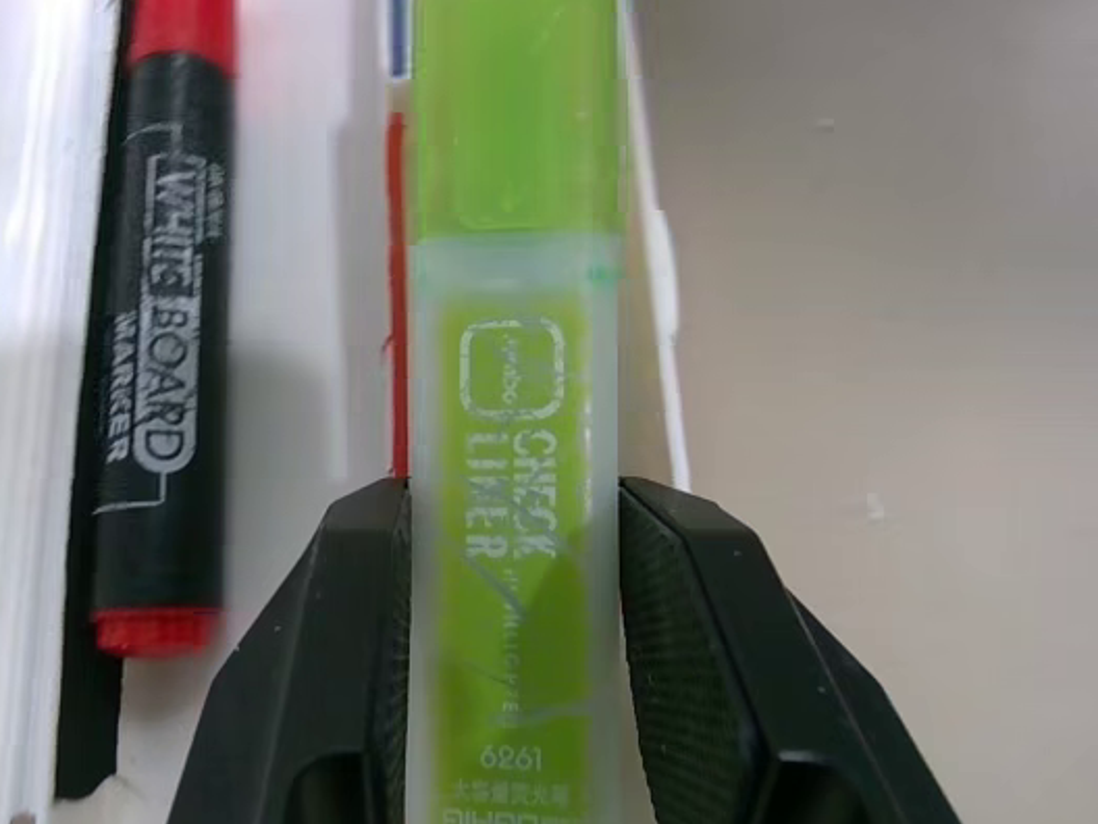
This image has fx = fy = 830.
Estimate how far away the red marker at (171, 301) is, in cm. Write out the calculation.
Physical span: about 1.7 cm
Opposite edges: (107, 300), (228, 302)
Span in pixels = sqrt((228 - 107)^2 + (302 - 300)^2) = 121 px
Distance from the camera = focal length * physical span / span in pixels = 830 * 1.7 / 121 = 11.7 cm
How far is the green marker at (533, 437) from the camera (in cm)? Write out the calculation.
Physical span: about 2.4 cm
Opposite edges: (411, 437), (613, 438)
Span in pixels = sqrt((613 - 411)^2 + (438 - 437)^2) = 202 px
Distance from the camera = focal length * physical span / span in pixels = 830 * 2.4 / 202 = 9.9 cm
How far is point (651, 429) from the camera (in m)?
0.094
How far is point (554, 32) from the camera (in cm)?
9.5
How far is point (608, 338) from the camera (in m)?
0.095
